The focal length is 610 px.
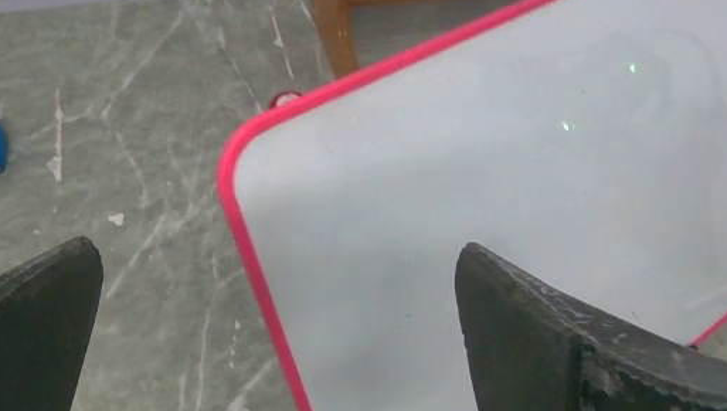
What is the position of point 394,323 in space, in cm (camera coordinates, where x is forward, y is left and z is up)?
(30.3, -1.4, -5.7)

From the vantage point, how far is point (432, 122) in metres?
0.281

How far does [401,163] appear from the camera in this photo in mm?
278

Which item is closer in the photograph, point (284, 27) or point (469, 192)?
point (469, 192)

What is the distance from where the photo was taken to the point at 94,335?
43.7cm

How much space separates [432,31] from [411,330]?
42.6 cm

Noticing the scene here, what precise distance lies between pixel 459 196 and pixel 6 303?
233 mm

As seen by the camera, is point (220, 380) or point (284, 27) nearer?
point (220, 380)

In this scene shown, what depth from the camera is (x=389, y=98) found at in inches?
10.40

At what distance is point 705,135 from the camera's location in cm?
41.2

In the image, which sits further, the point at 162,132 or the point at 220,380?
the point at 162,132

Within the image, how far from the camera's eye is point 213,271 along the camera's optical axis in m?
0.480

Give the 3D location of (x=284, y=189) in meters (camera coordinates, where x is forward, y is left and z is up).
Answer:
(0.247, 0.033, 0.007)

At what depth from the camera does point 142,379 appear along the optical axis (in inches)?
16.86

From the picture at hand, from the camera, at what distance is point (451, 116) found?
0.940 feet

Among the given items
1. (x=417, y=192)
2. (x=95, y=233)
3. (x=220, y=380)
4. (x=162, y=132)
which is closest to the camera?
(x=417, y=192)

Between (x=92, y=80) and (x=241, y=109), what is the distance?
0.148m

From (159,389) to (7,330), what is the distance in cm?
35.7

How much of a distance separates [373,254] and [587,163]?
0.145 meters

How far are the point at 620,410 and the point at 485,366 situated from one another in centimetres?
5.2

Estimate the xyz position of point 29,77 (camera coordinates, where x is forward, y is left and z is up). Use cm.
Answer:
(54.9, 32.0, 12.2)

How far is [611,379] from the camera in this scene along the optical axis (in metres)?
0.077

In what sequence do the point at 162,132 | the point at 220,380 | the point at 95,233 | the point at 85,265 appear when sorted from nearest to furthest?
the point at 85,265 < the point at 220,380 < the point at 95,233 < the point at 162,132
